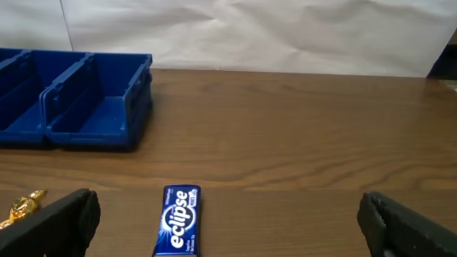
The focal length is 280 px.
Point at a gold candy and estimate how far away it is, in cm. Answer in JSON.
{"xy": [20, 205], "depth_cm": 27.5}
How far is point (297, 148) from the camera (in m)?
0.405
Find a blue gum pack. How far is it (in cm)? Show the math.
Pixel: (177, 220)
Endpoints: (160, 220), (200, 221)
Apparent size = sqrt((200 - 160)^2 + (221 - 220)^2) = 40 px
Actual size ≈ 3.6 cm
Depth = focal length * actual size / apparent size = 280 * 3.6 / 40 = 25.2 cm
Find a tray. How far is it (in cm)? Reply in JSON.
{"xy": [55, 108], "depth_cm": 34.9}
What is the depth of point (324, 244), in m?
0.272
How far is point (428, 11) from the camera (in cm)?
58.4
